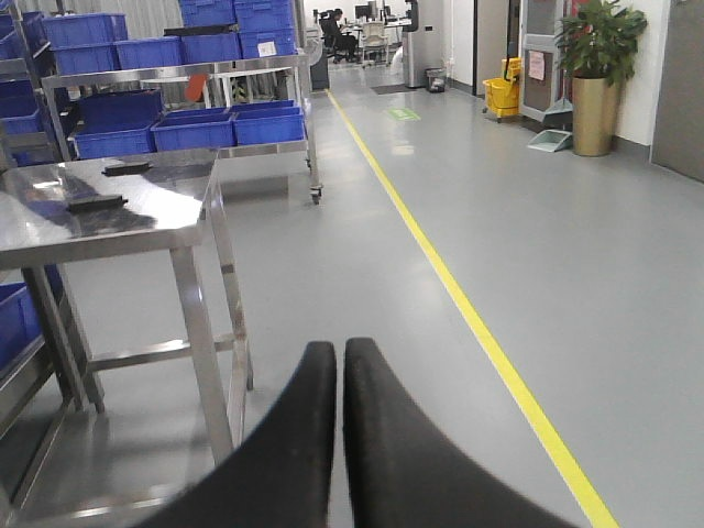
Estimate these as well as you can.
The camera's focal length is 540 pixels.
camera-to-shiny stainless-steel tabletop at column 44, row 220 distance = 1.00 m
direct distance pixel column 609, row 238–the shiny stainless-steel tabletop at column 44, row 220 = 2.33 m
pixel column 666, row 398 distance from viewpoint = 1.51 m
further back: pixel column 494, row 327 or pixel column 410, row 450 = pixel column 494, row 327
